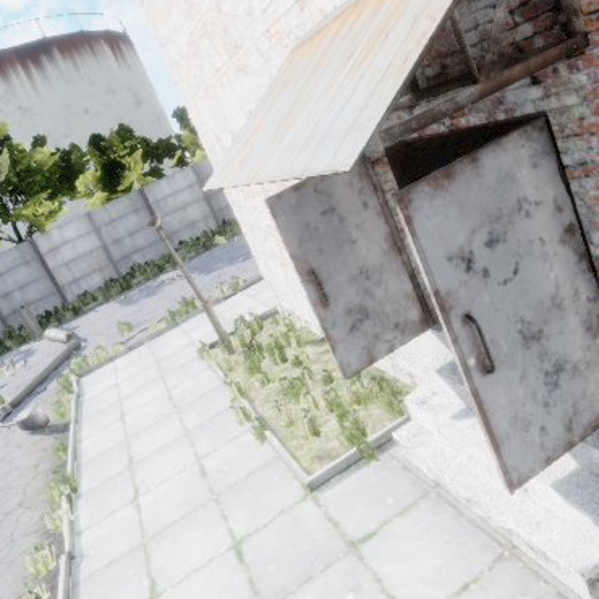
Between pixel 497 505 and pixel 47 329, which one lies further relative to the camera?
pixel 47 329

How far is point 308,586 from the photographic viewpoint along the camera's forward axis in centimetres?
521

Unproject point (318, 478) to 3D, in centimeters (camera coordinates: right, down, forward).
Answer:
(18, 205, 634)

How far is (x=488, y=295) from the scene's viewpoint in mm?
3396

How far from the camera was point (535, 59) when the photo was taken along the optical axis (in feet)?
8.98

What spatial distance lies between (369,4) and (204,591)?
5704 millimetres

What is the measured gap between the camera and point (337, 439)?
658cm

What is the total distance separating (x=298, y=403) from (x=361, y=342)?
7.17 ft

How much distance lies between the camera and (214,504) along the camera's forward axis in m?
6.81

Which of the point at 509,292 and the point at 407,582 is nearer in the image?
the point at 509,292

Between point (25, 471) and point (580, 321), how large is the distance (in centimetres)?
988

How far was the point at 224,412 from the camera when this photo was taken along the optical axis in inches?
350

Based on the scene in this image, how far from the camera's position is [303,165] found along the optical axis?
2903 mm

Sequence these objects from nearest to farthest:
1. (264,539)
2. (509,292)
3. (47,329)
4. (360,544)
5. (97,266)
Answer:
(509,292)
(360,544)
(264,539)
(47,329)
(97,266)

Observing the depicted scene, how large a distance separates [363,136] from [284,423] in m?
6.07

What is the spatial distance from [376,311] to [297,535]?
253 centimetres

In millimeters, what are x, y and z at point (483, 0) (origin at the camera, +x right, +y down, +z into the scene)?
(1154, -1904, 3246)

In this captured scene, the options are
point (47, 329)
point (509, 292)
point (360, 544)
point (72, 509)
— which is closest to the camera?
point (509, 292)

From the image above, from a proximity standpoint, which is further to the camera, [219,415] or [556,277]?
[219,415]

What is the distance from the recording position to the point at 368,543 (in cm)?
541

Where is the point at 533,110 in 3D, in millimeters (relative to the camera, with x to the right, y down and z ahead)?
(1487, -1228, 3397)

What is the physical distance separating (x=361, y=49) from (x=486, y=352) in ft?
6.67

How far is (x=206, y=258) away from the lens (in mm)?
21582
